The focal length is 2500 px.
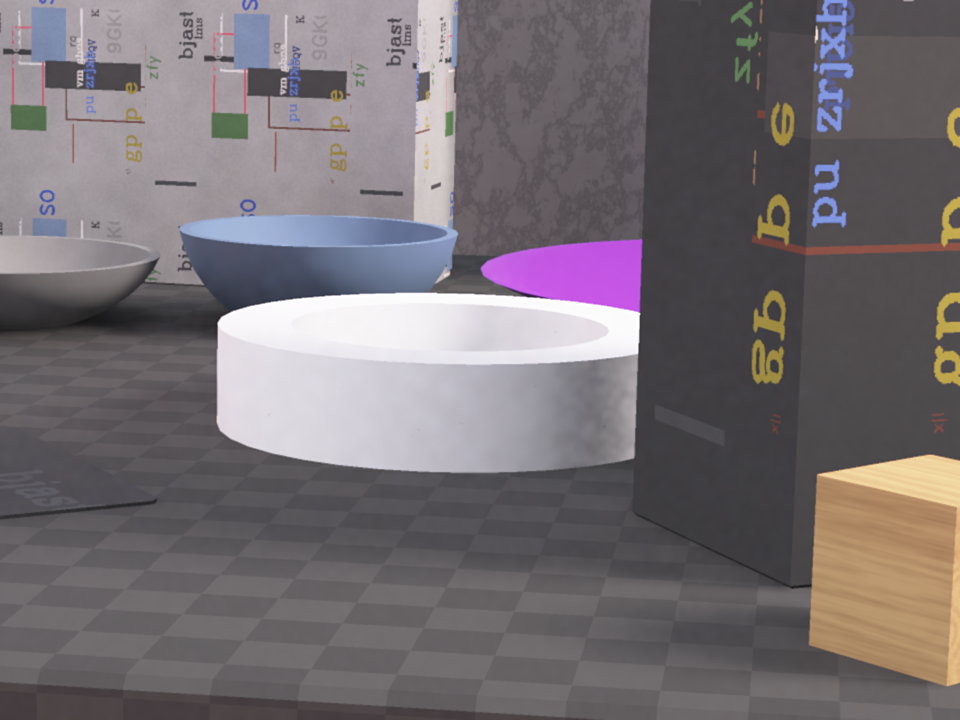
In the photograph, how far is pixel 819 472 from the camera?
450 mm

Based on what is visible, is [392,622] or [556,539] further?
[556,539]

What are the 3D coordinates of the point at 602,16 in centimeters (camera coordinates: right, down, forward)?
(24.6, -68.9, 501.2)

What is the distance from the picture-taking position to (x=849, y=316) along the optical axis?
447 mm

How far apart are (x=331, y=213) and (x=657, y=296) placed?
1.088 ft

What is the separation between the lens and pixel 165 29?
2.675ft

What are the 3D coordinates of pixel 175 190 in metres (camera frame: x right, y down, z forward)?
(-0.100, -0.056, 0.823)

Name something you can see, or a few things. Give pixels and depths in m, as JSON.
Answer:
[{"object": "bowl", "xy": [314, 266], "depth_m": 0.705}]

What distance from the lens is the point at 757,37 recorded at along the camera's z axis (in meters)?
0.454

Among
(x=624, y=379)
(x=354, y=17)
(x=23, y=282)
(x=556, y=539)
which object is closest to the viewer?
(x=556, y=539)

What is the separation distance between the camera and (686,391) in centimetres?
48.5

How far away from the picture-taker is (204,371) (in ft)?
2.184

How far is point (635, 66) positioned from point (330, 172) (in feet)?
14.279

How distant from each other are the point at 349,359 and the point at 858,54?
0.500 feet

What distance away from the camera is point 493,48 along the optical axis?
4.774 meters

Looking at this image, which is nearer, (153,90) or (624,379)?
(624,379)

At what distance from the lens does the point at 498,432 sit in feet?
1.790

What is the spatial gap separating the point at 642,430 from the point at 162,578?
0.107 metres
